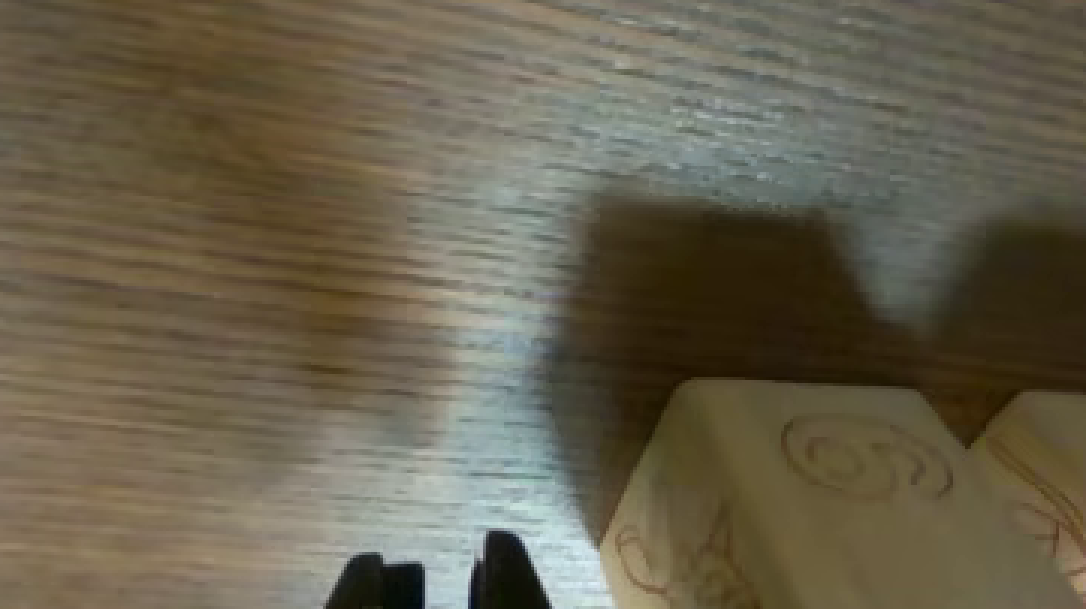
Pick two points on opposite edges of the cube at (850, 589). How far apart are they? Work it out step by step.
Real size ~ 4.4 cm
Edges: (610, 585), (1068, 593)
Size in the image = sqrt((1068 - 610)**2 + (593 - 585)**2) = 458 px
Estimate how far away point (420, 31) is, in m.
0.076
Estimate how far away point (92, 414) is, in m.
0.095
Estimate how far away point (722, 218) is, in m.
0.091
